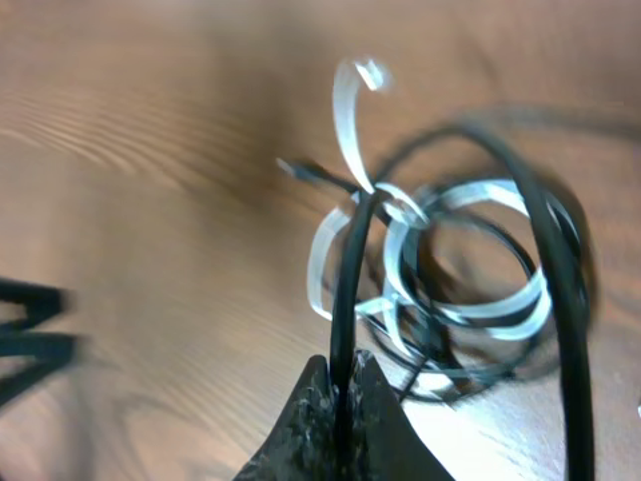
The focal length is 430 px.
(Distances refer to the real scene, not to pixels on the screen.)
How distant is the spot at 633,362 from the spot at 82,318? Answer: 47.0 centimeters
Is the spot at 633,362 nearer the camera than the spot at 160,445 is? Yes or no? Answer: Yes.
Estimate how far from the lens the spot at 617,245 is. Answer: It's 21.2 centimeters away.
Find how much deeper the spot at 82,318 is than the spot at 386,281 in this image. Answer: The gap is 18.2 centimeters.
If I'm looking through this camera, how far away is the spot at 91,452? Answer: About 41.8 centimeters.
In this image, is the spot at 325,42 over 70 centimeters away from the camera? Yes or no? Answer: No.
